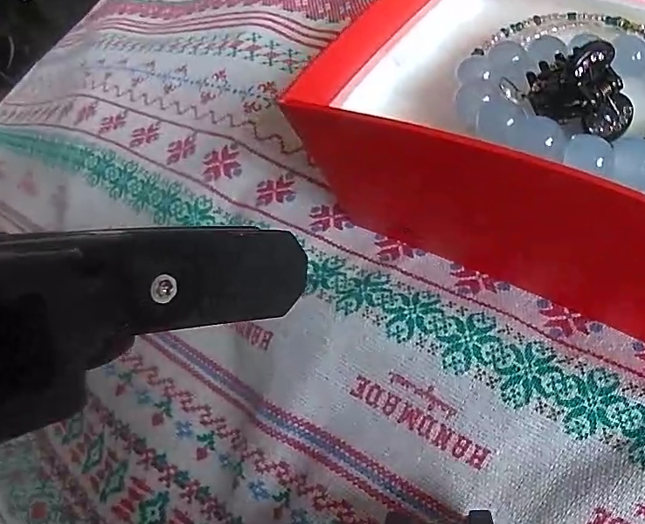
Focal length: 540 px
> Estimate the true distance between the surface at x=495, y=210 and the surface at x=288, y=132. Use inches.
4.4 inches
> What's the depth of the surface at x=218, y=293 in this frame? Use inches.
3.7 inches
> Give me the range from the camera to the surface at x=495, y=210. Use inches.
4.6 inches
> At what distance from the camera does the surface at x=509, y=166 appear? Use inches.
3.9 inches
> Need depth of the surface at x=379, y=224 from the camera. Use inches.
6.4 inches
